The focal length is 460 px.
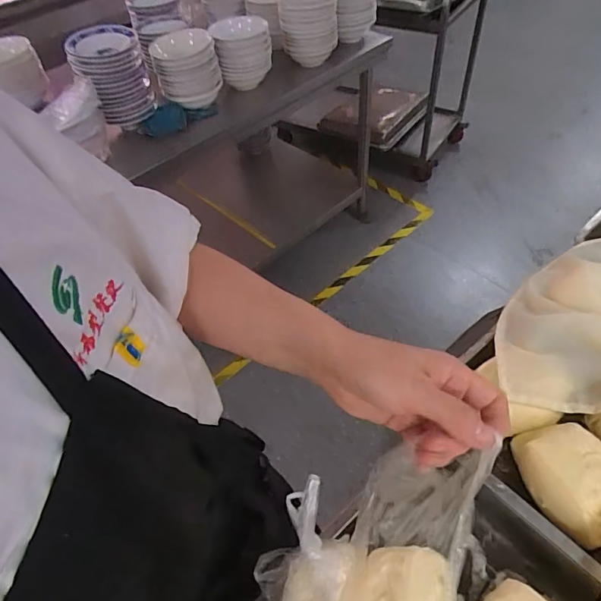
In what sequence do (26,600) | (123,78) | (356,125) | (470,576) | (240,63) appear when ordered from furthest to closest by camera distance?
1. (356,125)
2. (240,63)
3. (123,78)
4. (470,576)
5. (26,600)

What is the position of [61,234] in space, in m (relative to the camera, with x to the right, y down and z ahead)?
(-0.131, -0.037, 0.252)

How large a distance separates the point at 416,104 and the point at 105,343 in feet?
8.968

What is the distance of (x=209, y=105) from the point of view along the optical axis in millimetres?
1393

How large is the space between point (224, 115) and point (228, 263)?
1157 mm

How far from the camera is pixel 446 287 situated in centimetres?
204.6

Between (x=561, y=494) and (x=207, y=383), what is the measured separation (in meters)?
0.372

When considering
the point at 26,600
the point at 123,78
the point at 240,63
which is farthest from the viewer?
the point at 240,63

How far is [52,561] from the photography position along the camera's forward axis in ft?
0.790

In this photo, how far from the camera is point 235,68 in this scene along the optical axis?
1.385 meters

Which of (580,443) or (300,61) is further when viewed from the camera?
(300,61)

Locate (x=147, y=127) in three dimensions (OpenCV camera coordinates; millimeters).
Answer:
(-441, -498, 1322)

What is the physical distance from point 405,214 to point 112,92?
1.466 m

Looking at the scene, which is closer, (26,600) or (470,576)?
(26,600)

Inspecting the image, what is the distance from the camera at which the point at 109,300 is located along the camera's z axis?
11.48 inches

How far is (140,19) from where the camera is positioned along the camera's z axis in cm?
153.6

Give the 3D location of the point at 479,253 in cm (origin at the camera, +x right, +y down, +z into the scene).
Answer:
(81.9, -21.4, 210.0)

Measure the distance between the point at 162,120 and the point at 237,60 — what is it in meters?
0.283

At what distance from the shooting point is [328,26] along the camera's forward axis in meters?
1.421

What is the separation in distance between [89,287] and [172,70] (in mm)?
1207

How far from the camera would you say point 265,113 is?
145.2 centimetres

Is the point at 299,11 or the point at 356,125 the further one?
the point at 356,125

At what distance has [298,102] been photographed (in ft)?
5.207
